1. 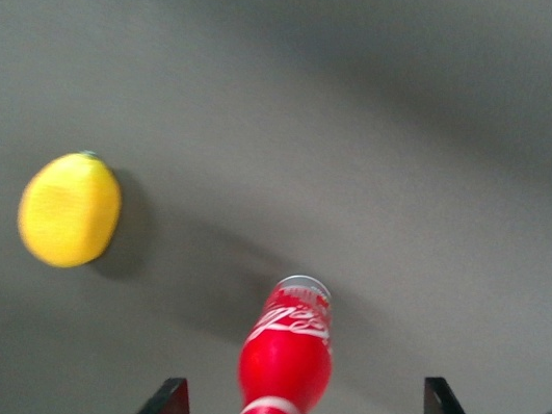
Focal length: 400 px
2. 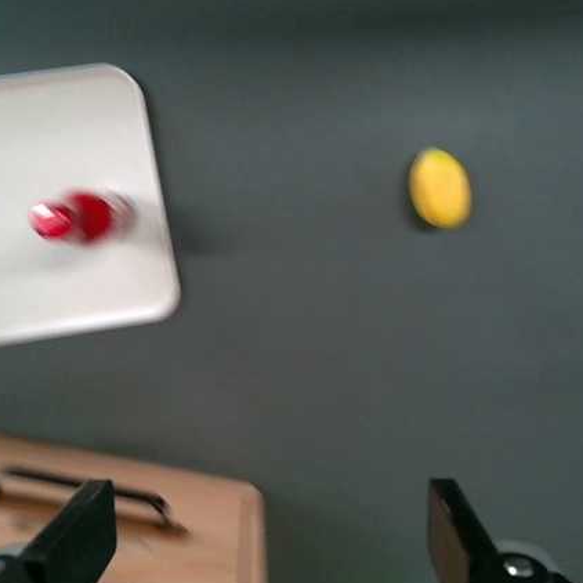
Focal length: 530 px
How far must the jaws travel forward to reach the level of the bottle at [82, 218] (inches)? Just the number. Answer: 11.1
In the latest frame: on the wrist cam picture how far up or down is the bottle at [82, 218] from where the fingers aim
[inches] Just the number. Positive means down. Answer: -3.5
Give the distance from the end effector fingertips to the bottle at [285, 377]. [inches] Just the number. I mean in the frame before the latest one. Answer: 0.8
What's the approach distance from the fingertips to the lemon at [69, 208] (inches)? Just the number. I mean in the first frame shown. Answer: 4.4
